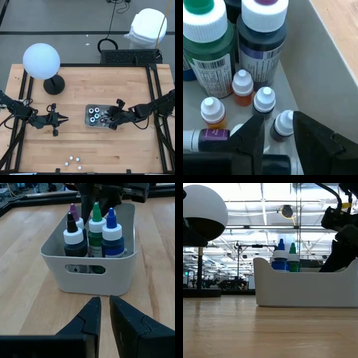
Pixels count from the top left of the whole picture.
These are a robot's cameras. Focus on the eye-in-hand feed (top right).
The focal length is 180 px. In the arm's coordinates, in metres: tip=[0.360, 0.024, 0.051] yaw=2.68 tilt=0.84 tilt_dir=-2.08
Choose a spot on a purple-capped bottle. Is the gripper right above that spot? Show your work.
Purple-capped bottle: at (260, 35)
Spot straight below the gripper: (274, 128)
Offset right in the image ≈ -0.013 m
Offset up in the image ≈ 0.047 m
Image right, in the arm's axes = (cos(yaw), sin(yaw)) = (cos(2.68), sin(2.68)) = (-0.895, 0.445)
Image up, in the arm's axes = (-sin(yaw), cos(yaw)) = (-0.445, -0.895)
Move = offset right × image right + offset up × image up = -0.013 × (-0.895, 0.445) + 0.047 × (-0.445, -0.895) = (-0.009, -0.048) m
New position = tip + move = (0.360, 0.024) + (-0.009, -0.048) = (0.351, -0.024) m
Distance to move = √((-0.009)² + (-0.048)²) = 0.049 m
Lined up (within 0.02 m)? 0.049 ≥ 0.02, so no
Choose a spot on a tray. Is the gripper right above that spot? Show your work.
Tray: at (329, 87)
Spot straight below the gripper: (274, 128)
Offset right in the image ≈ 0.036 m
Offset up in the image ≈ 0.024 m
Image right, in the arm's axes = (cos(yaw), sin(yaw)) = (cos(2.68), sin(2.68)) = (-0.895, 0.445)
Image up, in the arm's axes = (-sin(yaw), cos(yaw)) = (-0.445, -0.895)
Move = offset right × image right + offset up × image up = 0.036 × (-0.895, 0.445) + 0.024 × (-0.445, -0.895) = (-0.043, -0.005) m
New position = tip + move = (0.360, 0.024) + (-0.043, -0.005) = (0.317, 0.019) m
Distance to move = √((-0.043)² + (-0.005)²) = 0.043 m
Lined up (within 0.02 m)? 0.043 ≥ 0.02, so no
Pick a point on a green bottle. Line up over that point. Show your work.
Green bottle: at (205, 41)
Spot straight below the gripper: (274, 128)
Offset right in the image ≈ -0.045 m
Offset up in the image ≈ 0.035 m
Image right, in the arm's axes = (cos(yaw), sin(yaw)) = (cos(2.68), sin(2.68)) = (-0.895, 0.445)
Image up, in the arm's axes = (-sin(yaw), cos(yaw)) = (-0.445, -0.895)
Move = offset right × image right + offset up × image up = -0.045 × (-0.895, 0.445) + 0.035 × (-0.445, -0.895) = (0.025, -0.051) m
New position = tip + move = (0.360, 0.024) + (0.025, -0.051) = (0.385, -0.027) m
Distance to move = √(0.025² + (-0.051)²) = 0.057 m
Lined up before moving (within 0.02 m)? 0.057 ≥ 0.02, so no
